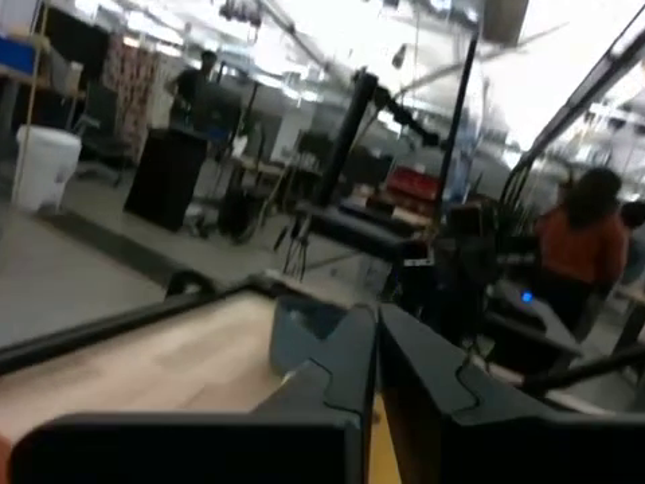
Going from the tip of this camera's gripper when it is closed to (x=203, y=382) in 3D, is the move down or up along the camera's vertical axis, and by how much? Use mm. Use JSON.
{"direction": "down", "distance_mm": 135}

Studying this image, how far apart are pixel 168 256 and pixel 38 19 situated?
2403 mm

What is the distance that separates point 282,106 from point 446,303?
4.695 metres

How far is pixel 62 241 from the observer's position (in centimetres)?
315.9

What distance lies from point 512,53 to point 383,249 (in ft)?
11.691

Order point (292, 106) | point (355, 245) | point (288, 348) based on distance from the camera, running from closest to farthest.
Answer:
point (288, 348)
point (355, 245)
point (292, 106)

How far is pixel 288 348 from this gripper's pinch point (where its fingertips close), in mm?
443

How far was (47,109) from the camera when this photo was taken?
376.1 centimetres

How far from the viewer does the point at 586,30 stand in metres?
3.593

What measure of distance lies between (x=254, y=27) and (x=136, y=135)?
1.958m

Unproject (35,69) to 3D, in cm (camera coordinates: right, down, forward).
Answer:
(-223.8, -134.8, 345.7)

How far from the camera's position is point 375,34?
4.523 metres

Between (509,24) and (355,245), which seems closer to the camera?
(355,245)

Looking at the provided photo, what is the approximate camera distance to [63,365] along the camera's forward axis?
16.98 inches

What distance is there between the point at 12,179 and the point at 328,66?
10.722 ft

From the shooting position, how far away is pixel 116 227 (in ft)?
12.651

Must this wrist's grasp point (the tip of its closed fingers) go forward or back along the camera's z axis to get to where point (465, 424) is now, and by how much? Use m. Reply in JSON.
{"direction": "back", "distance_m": 0.055}

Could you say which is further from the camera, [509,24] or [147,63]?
[147,63]

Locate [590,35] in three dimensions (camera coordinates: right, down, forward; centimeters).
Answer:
(228.4, -175.6, 361.1)

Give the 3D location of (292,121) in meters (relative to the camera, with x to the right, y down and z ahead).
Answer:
(-0.344, -1.387, 5.059)

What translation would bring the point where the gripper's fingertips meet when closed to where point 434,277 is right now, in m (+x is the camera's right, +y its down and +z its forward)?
(0.139, 0.029, 0.479)

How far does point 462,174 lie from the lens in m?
1.200

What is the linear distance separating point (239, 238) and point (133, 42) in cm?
267.9

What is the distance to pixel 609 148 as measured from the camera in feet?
14.062

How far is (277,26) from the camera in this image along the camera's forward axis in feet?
15.991

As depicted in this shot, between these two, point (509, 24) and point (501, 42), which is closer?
point (509, 24)

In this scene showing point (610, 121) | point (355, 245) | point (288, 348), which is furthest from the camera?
point (610, 121)
